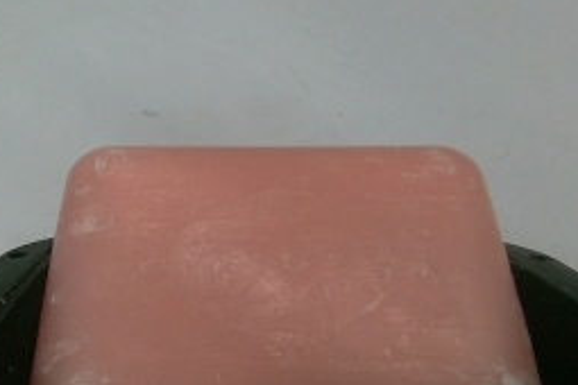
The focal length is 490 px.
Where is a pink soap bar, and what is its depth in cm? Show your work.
Pixel: (284, 313)
Edges: (46, 302), (517, 302)
Size in pixels = 517 - 46 = 471 px
Physical size ≈ 7.2 cm
Depth = focal length × physical size / size in pixels = 490 × 7.2 / 471 = 7.5 cm
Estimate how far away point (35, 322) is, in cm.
8.0
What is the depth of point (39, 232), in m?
0.130
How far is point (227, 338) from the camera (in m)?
0.071
